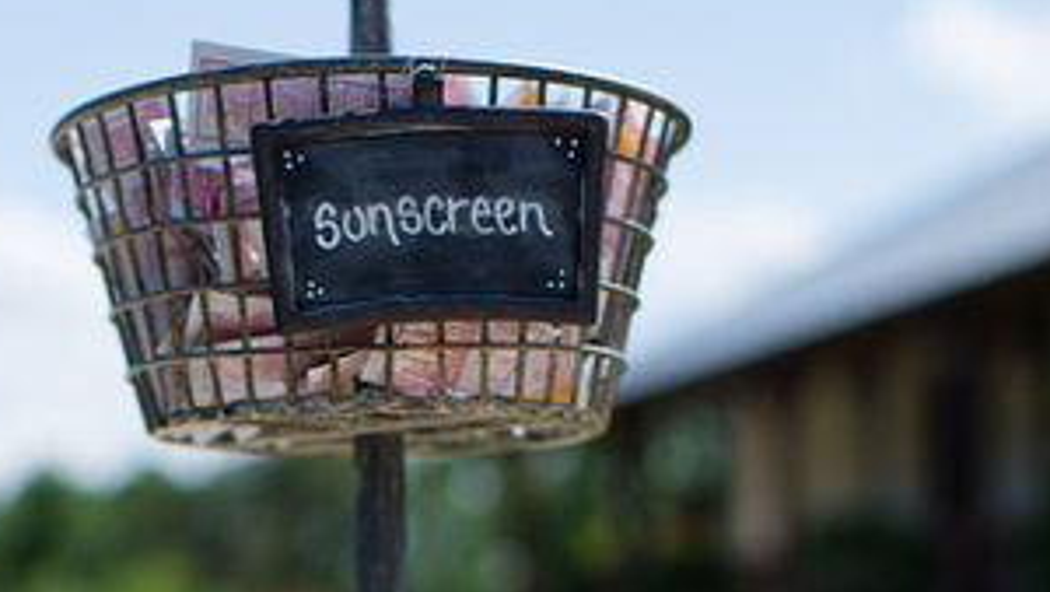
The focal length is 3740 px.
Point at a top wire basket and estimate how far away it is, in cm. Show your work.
Location: (397, 352)
Edges: (89, 232), (635, 274)
Size in the image = sqrt((635 - 89)**2 + (274 - 232)**2) = 548 px
Actual size ~ 15.5 cm
Depth = focal length * actual size / size in the image = 3740 * 15.5 / 548 = 105.8 cm
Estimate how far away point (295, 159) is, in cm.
102.4
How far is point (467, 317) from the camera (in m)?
1.03
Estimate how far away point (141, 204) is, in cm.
107.2
